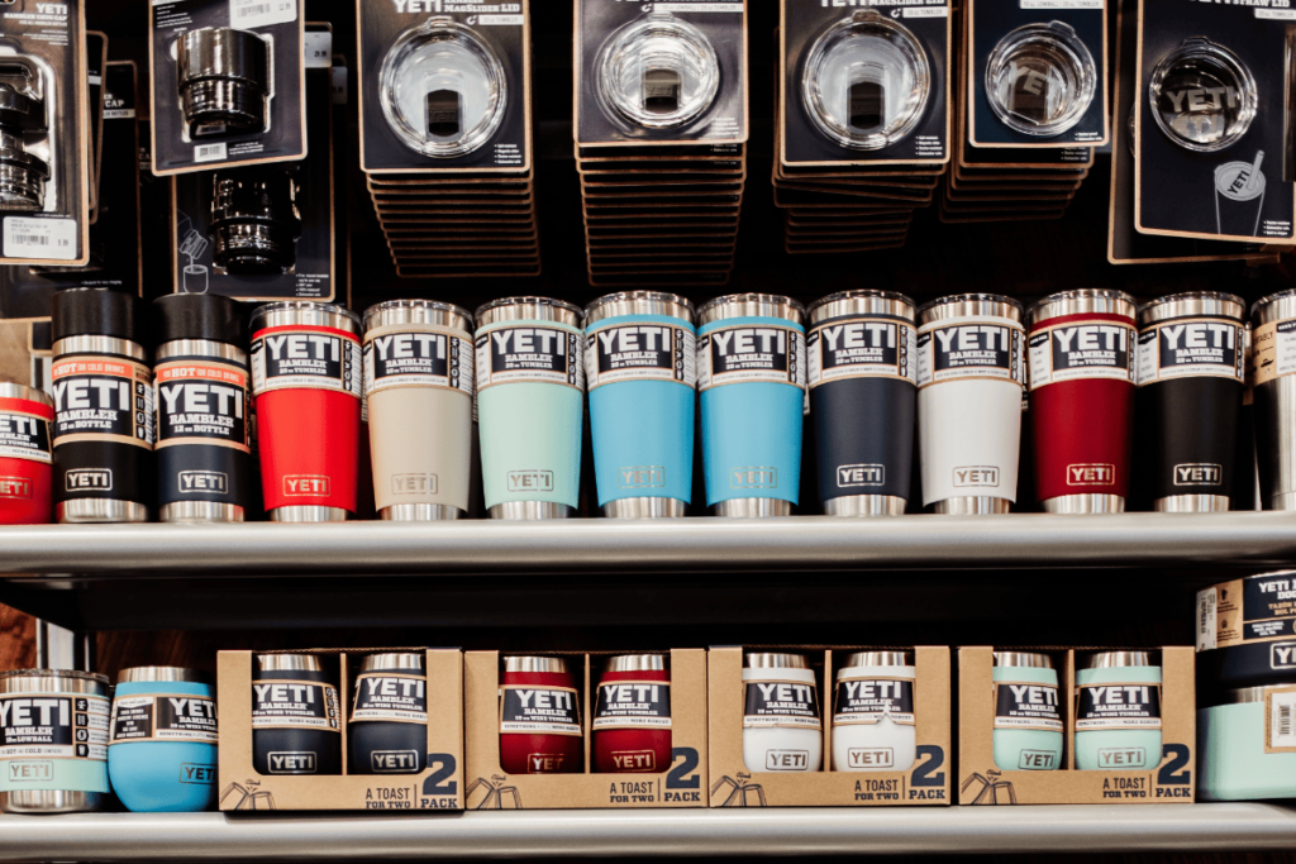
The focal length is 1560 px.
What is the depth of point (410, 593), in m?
1.43
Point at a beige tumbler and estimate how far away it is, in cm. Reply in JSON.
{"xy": [419, 407], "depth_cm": 122.8}
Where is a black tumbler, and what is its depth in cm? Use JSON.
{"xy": [863, 400], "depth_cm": 122.0}
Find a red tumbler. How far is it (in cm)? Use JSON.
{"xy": [1084, 397], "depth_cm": 122.6}
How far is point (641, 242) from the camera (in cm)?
141.4
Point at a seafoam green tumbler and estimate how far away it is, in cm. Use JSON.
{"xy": [530, 406], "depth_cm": 122.6}
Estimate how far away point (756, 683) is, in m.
1.19
